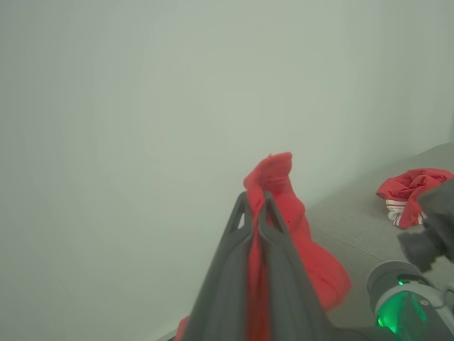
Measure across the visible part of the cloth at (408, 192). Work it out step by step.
Actual span ≈ 14.3 cm
Edges: (390, 220), (425, 168)
Span in the image = √((425 - 390)² + (220 - 168)²) = 63 px
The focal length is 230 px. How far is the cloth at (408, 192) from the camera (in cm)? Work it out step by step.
Depth = focal length × actual span / span in the image = 230 × 14.3 / 63 = 52.2 cm
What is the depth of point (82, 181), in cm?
43.4
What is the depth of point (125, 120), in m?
0.448
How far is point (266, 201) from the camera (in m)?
0.092
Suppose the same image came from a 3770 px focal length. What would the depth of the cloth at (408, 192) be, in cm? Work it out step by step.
Depth = focal length × actual span / span in the image = 3770 × 14.3 / 63 = 855.7 cm
